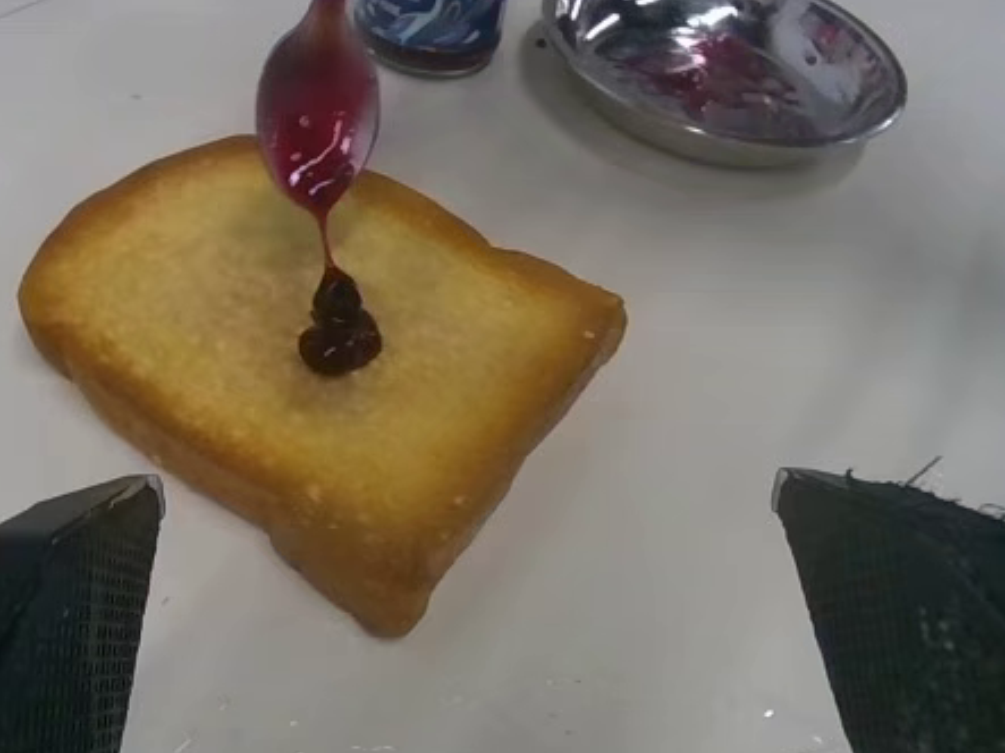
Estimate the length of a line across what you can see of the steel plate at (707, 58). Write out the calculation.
Physical size ≈ 13.6 cm
Endpoints: (542, 3), (895, 121)
Apparent size = √((895 - 542)² + (121 - 3)²) = 372 px
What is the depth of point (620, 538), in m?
0.223
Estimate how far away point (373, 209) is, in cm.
25.2
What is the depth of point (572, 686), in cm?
19.8
